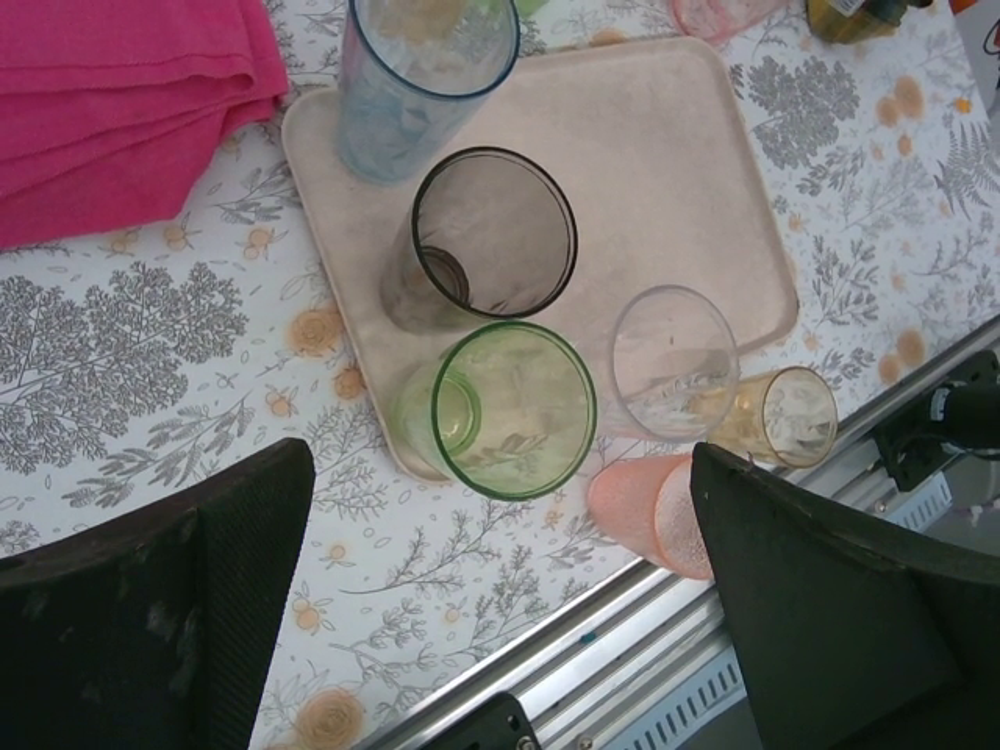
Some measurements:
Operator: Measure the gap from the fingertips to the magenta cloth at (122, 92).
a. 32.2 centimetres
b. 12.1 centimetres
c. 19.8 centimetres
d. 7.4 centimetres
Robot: a. 32.2 centimetres
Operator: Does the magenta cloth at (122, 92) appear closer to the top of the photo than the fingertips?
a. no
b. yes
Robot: b. yes
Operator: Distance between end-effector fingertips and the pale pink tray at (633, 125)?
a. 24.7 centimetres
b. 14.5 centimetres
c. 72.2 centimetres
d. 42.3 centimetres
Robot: d. 42.3 centimetres
